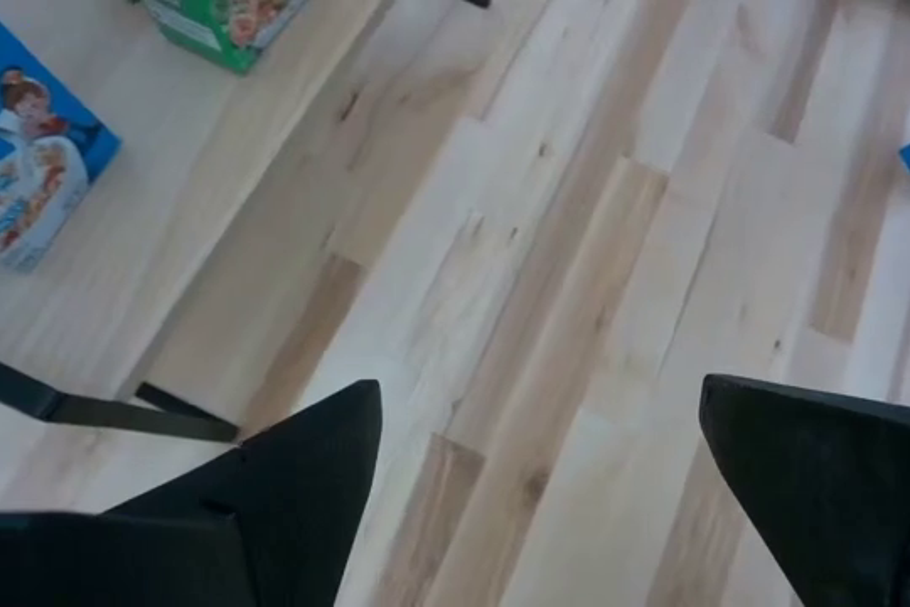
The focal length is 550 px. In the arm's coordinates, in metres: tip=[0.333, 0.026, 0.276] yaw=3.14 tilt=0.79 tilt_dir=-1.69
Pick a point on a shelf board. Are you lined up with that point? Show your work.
Shelf board: pixel (68, 321)
Going straight down, the gripper lands at: (460, 513)
Offset right in the image ≈ -0.170 m
Offset up in the image ≈ 0.060 m
Image right, in the arm's axes = (cos(yaw), sin(yaw)) = (cos(3.14), sin(3.14)) = (-1.000, 0.002)
Image up, in the arm's axes = (-sin(yaw), cos(yaw)) = (-0.002, -1.000)
Move = offset right × image right + offset up × image up = -0.170 × (-1.000, 0.002) + 0.060 × (-0.002, -1.000) = (0.170, -0.060) m
Target = tip + move = (0.333, 0.026) + (0.170, -0.060) = (0.503, -0.034) m
Distance to move = √(0.170² + (-0.060)²) = 0.180 m
Lined up (within 0.02 m)? 0.180 ≥ 0.02, so no
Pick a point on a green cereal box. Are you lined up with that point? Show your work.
Green cereal box: pixel (224, 27)
Going straight down, the gripper lands at: (460, 513)
Offset right in the image ≈ -0.116 m
Offset up in the image ≈ 0.177 m
Image right, in the arm's axes = (cos(yaw), sin(yaw)) = (cos(3.14), sin(3.14)) = (-1.000, 0.002)
Image up, in the arm's axes = (-sin(yaw), cos(yaw)) = (-0.002, -1.000)
Move = offset right × image right + offset up × image up = -0.116 × (-1.000, 0.002) + 0.177 × (-0.002, -1.000) = (0.116, -0.177) m
Target = tip + move = (0.333, 0.026) + (0.116, -0.177) = (0.449, -0.151) m
Distance to move = √(0.116² + (-0.177)²) = 0.212 m
Lined up (within 0.02 m)? 0.212 ≥ 0.02, so no
